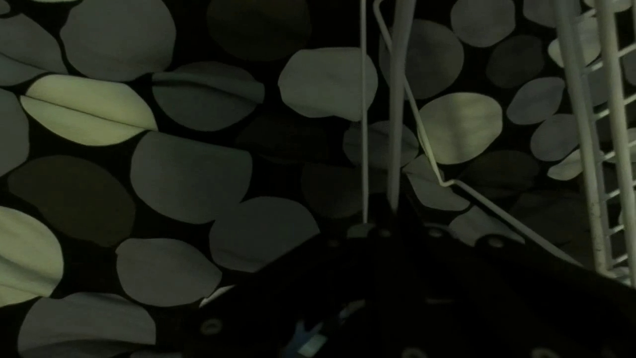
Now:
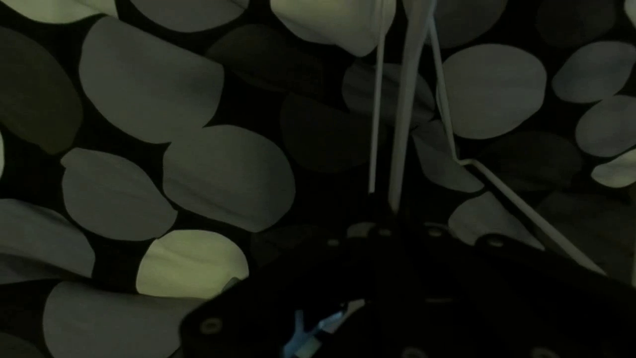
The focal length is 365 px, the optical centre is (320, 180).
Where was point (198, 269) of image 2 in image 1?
hidden
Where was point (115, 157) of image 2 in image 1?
[166, 241]
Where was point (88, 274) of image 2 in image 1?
[152, 341]
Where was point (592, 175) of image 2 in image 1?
[548, 174]
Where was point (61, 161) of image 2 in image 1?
[116, 251]
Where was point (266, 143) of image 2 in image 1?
[292, 204]
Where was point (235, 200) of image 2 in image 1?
[273, 255]
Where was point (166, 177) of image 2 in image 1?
[213, 248]
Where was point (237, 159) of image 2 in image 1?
[271, 222]
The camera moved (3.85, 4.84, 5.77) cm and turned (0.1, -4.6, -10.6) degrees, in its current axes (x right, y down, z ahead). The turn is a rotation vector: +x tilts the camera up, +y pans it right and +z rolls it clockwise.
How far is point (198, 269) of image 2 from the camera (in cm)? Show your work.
Same point in image 1: hidden, so can't triangulate
Depth by eye ≈ 33.6 cm
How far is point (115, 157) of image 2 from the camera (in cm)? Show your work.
Same point in image 1: (166, 241)
Lens distortion: small
With the camera's turn undone = (166, 241) rotated by (-0.1, 4.6, 10.6) degrees = (191, 214)
Parallax in x = 191 − 115 = 76 px
Pixels from centre = 191 − 320 = -129 px
Depth = (focal length × move right − pixels from centre × move ahead) ÷ parallax = (365 × 3.85 − (-129) × 5.77) ÷ 76 = (1405.25 − (-744.33)) ÷ 76 = 2149.58 ÷ 76 = 28.3 cm
